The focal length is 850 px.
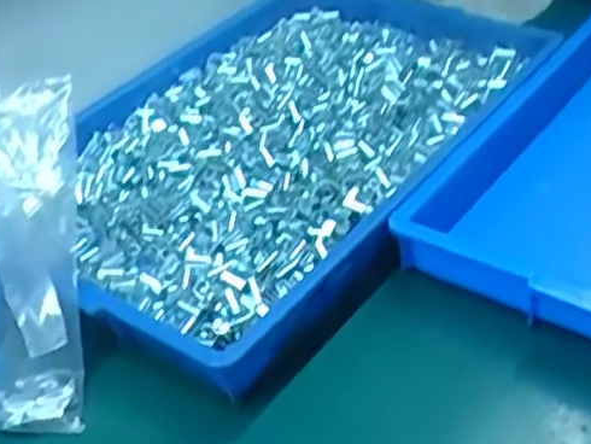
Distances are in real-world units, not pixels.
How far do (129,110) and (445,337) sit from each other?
0.341 metres

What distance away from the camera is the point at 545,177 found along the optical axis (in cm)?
78.9

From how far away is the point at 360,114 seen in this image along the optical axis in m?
0.642

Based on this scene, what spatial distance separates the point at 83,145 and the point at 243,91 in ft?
0.432

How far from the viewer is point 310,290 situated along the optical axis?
19.66 inches

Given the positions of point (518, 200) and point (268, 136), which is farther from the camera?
point (518, 200)

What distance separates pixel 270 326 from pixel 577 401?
0.178 metres

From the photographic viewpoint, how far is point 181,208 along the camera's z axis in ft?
1.928

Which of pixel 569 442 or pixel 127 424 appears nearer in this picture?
pixel 569 442

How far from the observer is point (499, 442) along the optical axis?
1.466 feet

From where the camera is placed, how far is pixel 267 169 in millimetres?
606

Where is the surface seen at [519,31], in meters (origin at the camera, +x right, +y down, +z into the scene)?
(0.176, -0.150, 0.671)

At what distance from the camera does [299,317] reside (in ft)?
1.634

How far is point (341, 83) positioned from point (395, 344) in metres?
0.256

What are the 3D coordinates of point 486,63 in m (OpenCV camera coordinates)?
(0.154, -0.128, 0.685)

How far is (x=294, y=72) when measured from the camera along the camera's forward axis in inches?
27.74

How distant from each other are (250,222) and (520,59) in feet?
0.872

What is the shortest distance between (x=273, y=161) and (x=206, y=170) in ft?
0.158

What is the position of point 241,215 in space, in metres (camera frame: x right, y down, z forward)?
(-0.036, -0.004, 0.574)

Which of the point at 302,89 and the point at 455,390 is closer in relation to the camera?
the point at 455,390

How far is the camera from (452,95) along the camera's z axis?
0.657m

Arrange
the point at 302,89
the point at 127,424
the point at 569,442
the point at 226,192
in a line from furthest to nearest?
1. the point at 302,89
2. the point at 226,192
3. the point at 127,424
4. the point at 569,442

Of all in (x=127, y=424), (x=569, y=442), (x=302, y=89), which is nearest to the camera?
(x=569, y=442)
